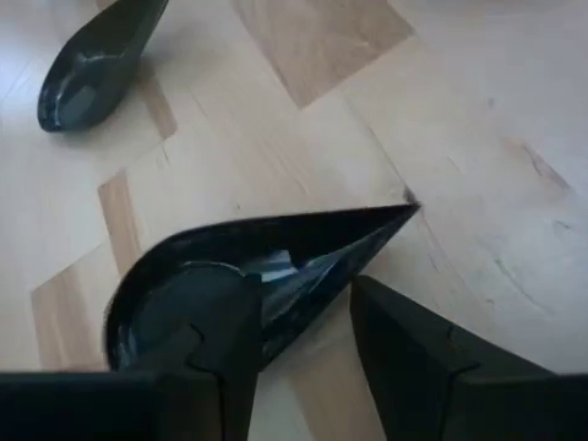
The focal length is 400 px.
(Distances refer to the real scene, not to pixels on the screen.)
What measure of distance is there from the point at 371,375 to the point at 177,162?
0.108 m

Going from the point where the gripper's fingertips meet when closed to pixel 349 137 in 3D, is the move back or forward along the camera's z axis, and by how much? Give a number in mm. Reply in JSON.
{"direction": "forward", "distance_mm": 23}

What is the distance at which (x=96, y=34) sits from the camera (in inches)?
6.88

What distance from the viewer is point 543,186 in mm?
108

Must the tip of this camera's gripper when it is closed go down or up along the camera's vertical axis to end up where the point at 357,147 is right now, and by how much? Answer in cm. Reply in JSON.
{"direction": "up", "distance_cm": 4.3}

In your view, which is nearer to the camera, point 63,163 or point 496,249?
point 496,249

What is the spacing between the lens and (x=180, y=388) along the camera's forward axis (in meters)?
0.040

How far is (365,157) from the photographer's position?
12.8 centimetres

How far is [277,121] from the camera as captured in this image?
0.144 m

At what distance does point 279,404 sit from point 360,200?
0.065m

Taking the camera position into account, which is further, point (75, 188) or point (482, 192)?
point (75, 188)

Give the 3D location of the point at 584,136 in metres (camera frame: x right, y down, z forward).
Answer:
(0.076, -0.022, 0.108)

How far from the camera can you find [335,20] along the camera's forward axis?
149 mm

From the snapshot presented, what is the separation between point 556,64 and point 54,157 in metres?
0.202

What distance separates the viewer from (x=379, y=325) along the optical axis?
0.282 feet

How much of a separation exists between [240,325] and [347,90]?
0.313ft

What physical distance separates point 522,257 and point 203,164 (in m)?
0.108

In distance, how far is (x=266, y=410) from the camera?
0.115 metres

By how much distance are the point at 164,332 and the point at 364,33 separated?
0.399 ft

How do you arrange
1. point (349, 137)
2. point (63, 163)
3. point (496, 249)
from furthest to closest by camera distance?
point (63, 163) → point (349, 137) → point (496, 249)

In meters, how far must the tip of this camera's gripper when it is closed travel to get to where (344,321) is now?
0.016

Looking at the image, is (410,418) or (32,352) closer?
(410,418)

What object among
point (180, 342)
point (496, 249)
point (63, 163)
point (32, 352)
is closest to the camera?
point (180, 342)

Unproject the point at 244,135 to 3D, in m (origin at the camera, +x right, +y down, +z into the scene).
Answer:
(-0.019, -0.032, 0.147)

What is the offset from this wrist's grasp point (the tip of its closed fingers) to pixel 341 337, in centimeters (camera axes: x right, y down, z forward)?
(1.0, 1.4, 0.5)

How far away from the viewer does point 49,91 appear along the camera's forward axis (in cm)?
18.4

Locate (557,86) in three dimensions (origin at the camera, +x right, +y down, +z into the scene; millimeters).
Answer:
(73, -37, 114)
